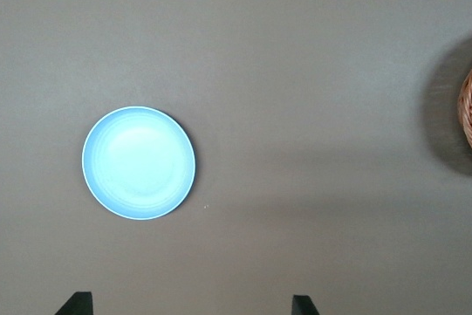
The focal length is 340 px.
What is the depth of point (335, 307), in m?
0.656
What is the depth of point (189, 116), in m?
0.594
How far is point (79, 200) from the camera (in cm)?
63.0
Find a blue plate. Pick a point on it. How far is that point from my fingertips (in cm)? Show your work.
Where the fingertips would meet: pixel (192, 314), depth: about 16.4 cm
Blue plate: pixel (138, 159), depth: about 60.5 cm
Ahead = object depth - fingertip depth = 60.5 - 16.4 = 44.1 cm
Right of the fingertips: about -12.5 cm
Down from the fingertips: about -11.2 cm
Straight-line distance = sqrt(ahead^2 + right^2 + down^2) = sqrt(44.1^2 + (-12.5)^2 + (-11.2)^2) = 47.2 cm
